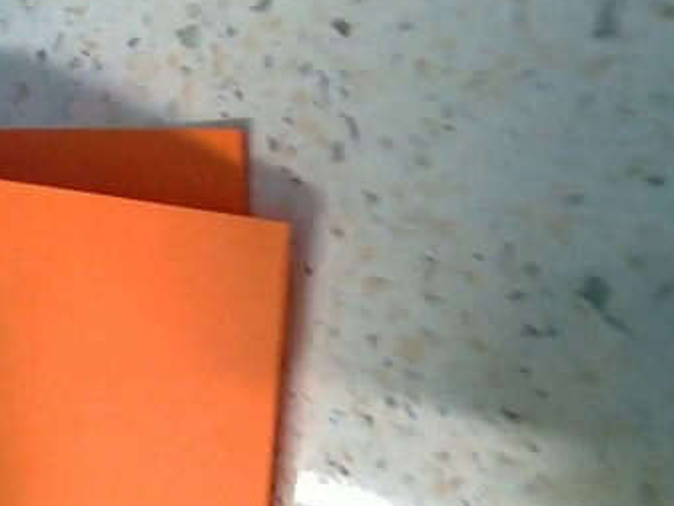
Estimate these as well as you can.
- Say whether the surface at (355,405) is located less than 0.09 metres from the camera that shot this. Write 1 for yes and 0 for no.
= 0
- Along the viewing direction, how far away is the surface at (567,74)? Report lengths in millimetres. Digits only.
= 95
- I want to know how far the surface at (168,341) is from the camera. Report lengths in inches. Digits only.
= 4.9
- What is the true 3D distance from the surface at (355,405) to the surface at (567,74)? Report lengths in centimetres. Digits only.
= 5.5
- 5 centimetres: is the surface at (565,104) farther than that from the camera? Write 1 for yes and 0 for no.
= 1
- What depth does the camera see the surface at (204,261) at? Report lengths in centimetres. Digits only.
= 12.1
